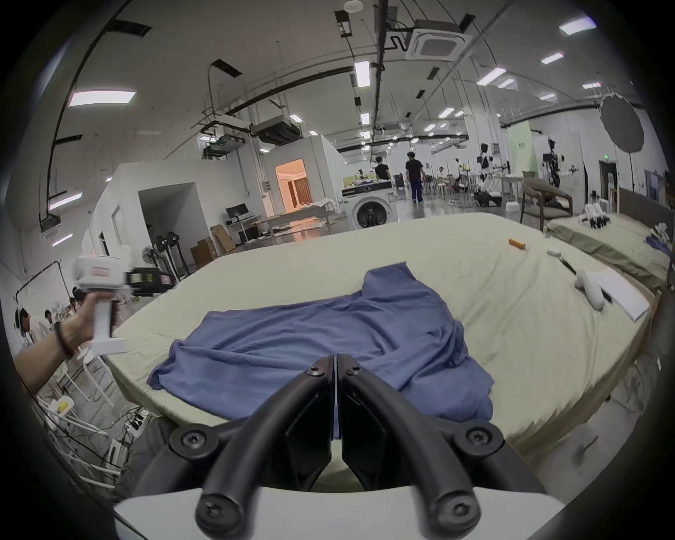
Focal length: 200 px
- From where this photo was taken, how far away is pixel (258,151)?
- It's 6.161 m away.
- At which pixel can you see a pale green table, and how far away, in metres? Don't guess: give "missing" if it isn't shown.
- (475,273), 0.441 m
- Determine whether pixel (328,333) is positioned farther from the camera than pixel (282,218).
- Nope.
